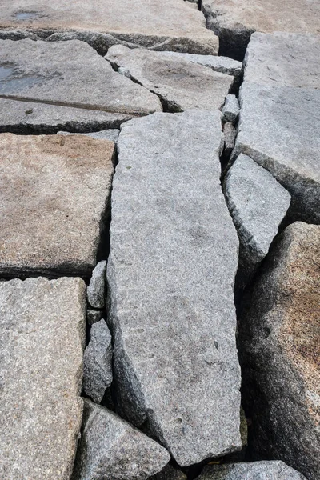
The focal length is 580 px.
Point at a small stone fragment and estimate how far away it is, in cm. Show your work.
Pixel: (254, 210)
Edges: (248, 278), (251, 158)
Span in the image = sqrt((251 - 248)**2 + (278 - 158)**2) = 120 px
True span ~ 57.7 cm
Depth = focal length * true span / span in the image = 580 * 57.7 / 120 = 278.9 cm
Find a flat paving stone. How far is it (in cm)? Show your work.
Pixel: (174, 286)
Edges: (165, 115), (186, 463)
Span in the image = sqrt((186 - 165)**2 + (463 - 115)**2) = 349 px
True span ~ 143.0 cm
Depth = focal length * true span / span in the image = 580 * 143.0 / 349 = 237.7 cm
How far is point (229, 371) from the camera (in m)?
2.182
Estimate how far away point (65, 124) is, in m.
3.232
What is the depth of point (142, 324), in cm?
224.4
